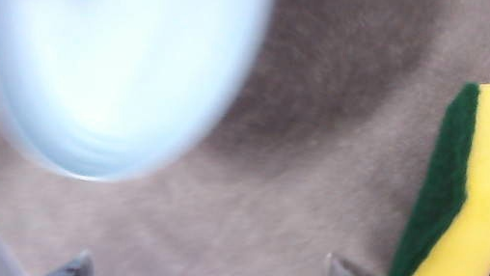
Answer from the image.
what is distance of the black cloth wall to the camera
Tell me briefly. I don't see a black cloth wall.
